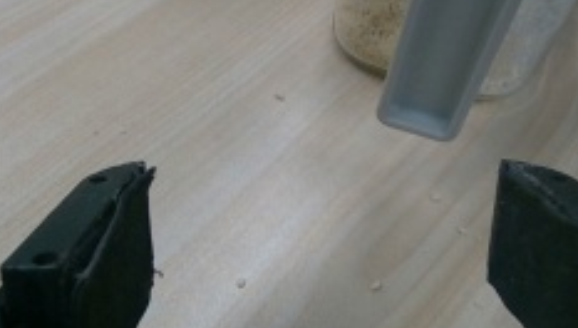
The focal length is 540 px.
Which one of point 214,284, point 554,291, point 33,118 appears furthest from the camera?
point 33,118

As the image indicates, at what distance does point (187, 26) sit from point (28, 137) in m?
0.07

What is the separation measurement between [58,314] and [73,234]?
0.01 meters

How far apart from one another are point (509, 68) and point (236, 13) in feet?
0.32

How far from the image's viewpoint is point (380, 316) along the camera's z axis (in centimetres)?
13.6

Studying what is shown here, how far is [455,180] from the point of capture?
161 mm

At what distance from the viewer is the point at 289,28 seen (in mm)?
194

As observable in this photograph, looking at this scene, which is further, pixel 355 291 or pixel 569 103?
pixel 569 103

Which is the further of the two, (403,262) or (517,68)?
(517,68)

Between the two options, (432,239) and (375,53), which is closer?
(432,239)

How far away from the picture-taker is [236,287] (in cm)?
13.8

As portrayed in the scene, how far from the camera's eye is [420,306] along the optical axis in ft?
0.45

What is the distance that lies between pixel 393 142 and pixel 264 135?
0.04 metres

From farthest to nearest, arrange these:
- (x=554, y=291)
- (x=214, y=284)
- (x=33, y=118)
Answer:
(x=33, y=118) → (x=214, y=284) → (x=554, y=291)

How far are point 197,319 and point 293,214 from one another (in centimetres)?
3.9

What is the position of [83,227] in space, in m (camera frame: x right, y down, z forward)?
(-0.028, 0.008, 0.072)

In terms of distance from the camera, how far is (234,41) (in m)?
0.19

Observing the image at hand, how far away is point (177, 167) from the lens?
15.7 centimetres

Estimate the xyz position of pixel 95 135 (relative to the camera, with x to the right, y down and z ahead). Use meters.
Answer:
(-0.059, -0.009, 0.161)

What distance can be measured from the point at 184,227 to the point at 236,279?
0.02 meters

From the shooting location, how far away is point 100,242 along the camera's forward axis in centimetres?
7.3

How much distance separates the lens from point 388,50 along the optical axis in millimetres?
171

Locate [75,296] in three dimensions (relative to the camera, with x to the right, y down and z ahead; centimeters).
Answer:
(-2.6, 1.6, 6.5)
